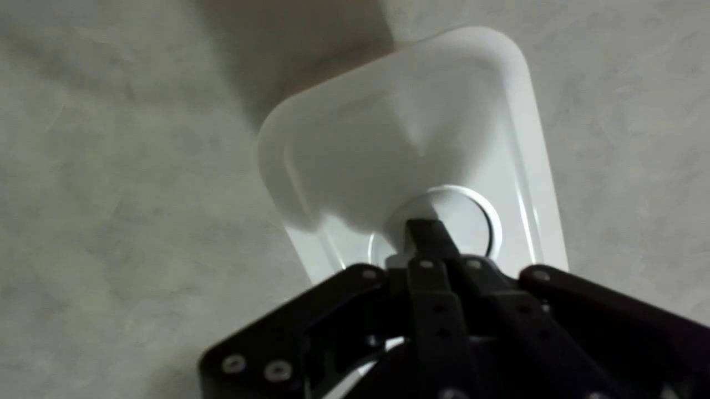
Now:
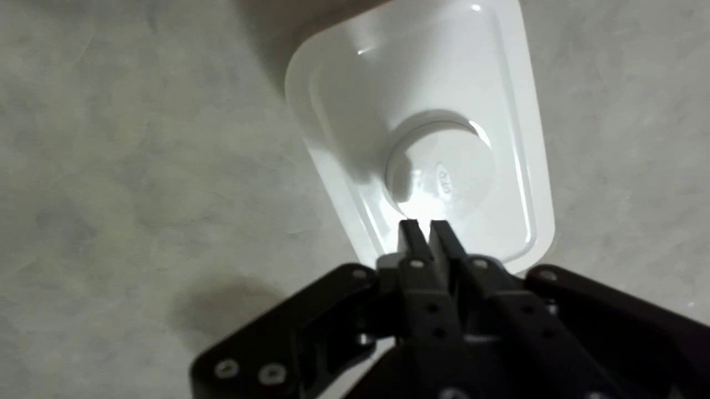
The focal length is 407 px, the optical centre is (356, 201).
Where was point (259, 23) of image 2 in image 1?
[243, 87]
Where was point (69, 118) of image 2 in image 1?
[38, 187]
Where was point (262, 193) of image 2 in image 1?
[247, 261]
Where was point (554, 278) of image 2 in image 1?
on the gripper
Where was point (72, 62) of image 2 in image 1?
[43, 130]
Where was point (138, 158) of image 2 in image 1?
[113, 227]
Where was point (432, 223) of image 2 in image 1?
moved
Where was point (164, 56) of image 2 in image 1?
[142, 122]
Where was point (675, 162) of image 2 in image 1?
[687, 219]
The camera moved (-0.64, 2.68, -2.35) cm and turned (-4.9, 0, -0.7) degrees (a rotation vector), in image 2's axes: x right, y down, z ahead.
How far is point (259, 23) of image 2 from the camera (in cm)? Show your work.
In image 1: (243, 87)
Lens distortion: small
Without the rotation = (243, 87) rotated by (4.9, 0, 0.7) degrees = (241, 47)
Shift in y = 47 − 23 = 24 px
Pixels from centre = 47 − 201 = -154 px
Depth = (focal length × move down − pixels from centre × move ahead) ÷ shift = (407 × 2.68 − (-154) × (-2.35)) ÷ 24 = (1090.76 − 361.9) ÷ 24 = 728.86 ÷ 24 = 30.4 cm
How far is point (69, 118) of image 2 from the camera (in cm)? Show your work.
In image 1: (38, 187)
Lens distortion: small
Without the rotation = (38, 187) rotated by (4.9, 0, 0.7) degrees = (36, 148)
Shift in x = 36 − 69 = -33 px
Pixels from centre = 36 − 356 = -320 px
Depth = (focal length × move right − pixels from centre × move ahead) ÷ shift = (407 × (-0.64) − (-320) × (-2.35)) ÷ (-33) = (-260.48 − 752) ÷ (-33) = -1012.48 ÷ (-33) = 30.7 cm
